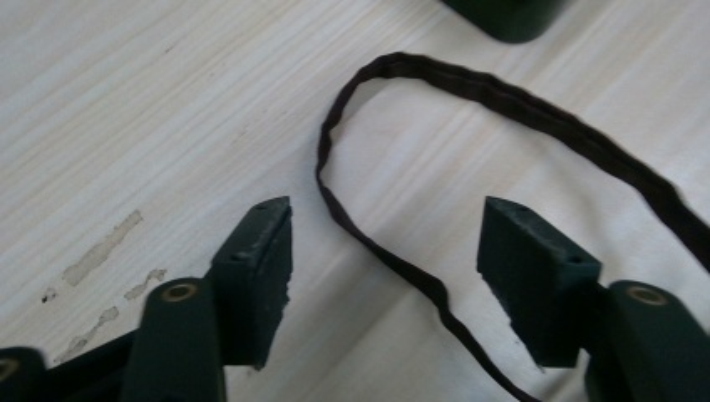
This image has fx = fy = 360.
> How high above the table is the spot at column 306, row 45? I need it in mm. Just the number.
0
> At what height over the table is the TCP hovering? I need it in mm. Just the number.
31
